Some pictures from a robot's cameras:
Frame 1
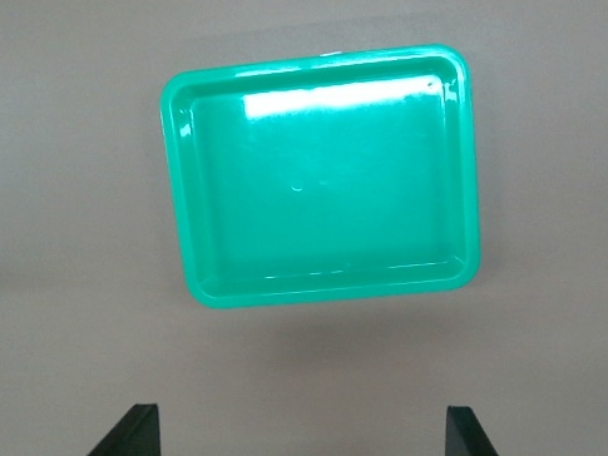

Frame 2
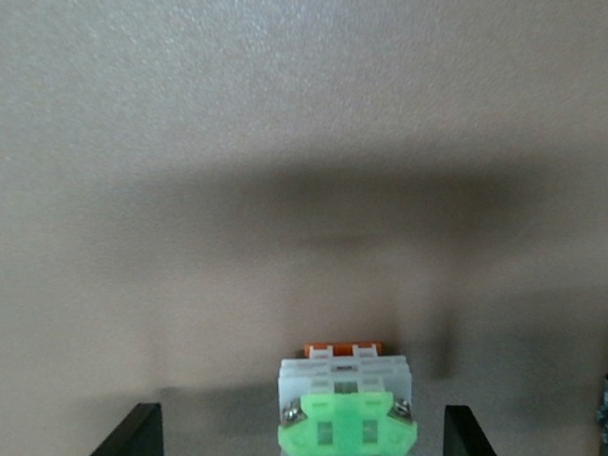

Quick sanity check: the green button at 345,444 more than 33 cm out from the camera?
No

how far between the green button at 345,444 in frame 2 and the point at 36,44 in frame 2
Estimated: 13.5 cm.

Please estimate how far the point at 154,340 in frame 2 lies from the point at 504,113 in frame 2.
Close to 12.4 cm.

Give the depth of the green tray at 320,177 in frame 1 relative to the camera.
Its depth is about 55.9 cm.

